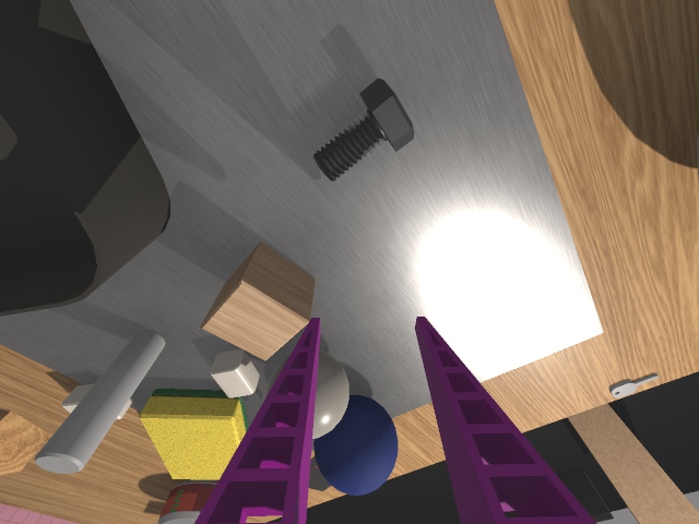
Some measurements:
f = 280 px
Measured in 3D, the distance from the sponge seen at column 194, row 430 to the ball seen at column 358, row 448 is 14 centimetres.
Looking through the camera, the cylinder seen at column 99, row 406 is about 16 centimetres away.
From the lens, the spot at pixel column 427, row 68 is about 12 centimetres away.
The distance from the camera to the key seen at column 629, row 386 is 25 centimetres.
For the spot at pixel column 252, row 157 versus the bolt seen at column 367, row 131, the deeper object is the spot at pixel column 252, row 157.
